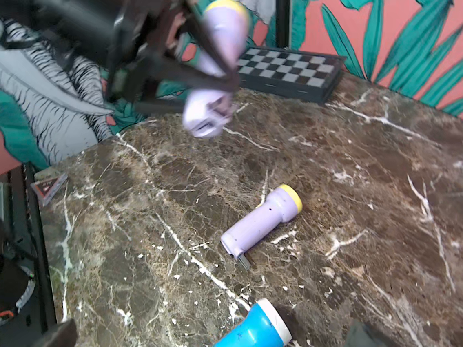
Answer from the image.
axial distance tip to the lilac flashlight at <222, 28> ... 21.6 cm.
